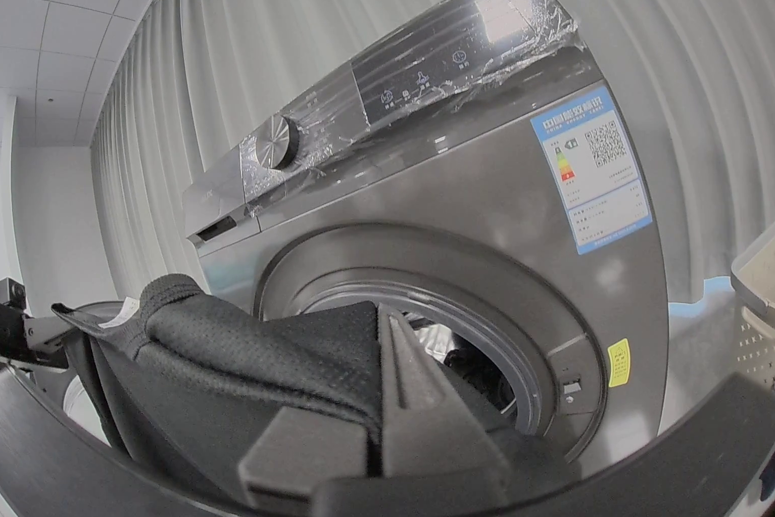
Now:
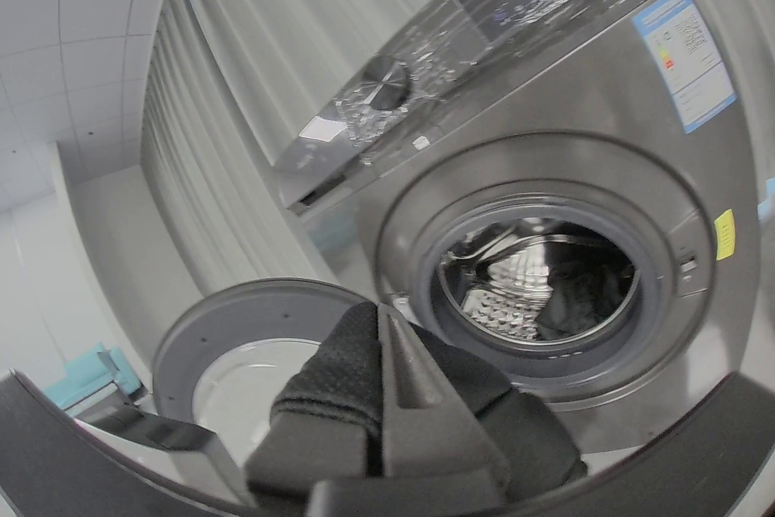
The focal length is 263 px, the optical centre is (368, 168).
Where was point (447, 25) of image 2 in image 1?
[339, 97]
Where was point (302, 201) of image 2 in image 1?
[199, 234]
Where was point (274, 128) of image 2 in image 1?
[217, 147]
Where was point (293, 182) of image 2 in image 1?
[195, 214]
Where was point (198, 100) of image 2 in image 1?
[158, 100]
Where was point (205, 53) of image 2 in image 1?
[177, 56]
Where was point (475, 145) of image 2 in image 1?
[345, 224]
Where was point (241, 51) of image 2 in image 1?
[209, 65]
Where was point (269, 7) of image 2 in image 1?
[244, 30]
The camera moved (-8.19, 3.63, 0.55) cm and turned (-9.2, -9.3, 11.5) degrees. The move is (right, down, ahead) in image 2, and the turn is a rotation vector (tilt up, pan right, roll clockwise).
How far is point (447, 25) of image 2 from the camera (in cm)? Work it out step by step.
Same point in image 1: (339, 97)
Lens distortion: too large to triangulate
Estimated depth ≈ 22.9 cm
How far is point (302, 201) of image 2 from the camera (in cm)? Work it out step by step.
Same point in image 1: (199, 234)
Lens distortion: too large to triangulate
Estimated depth ≈ 42.9 cm
